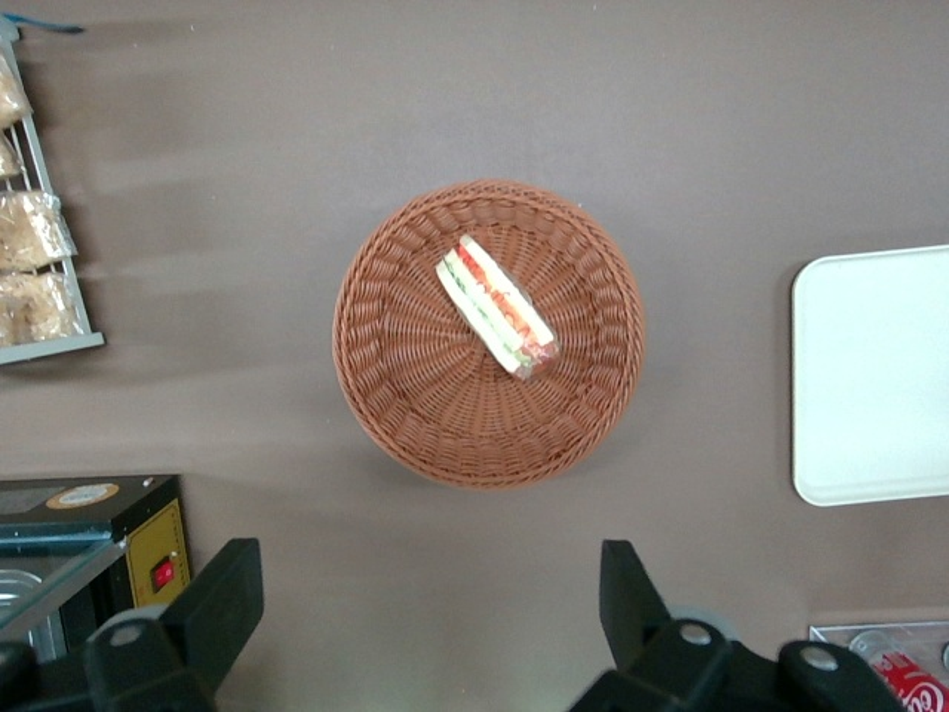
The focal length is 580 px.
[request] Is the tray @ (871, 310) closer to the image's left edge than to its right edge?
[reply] no
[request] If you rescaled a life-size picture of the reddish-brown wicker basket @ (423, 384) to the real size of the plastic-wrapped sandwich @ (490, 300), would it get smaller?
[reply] yes
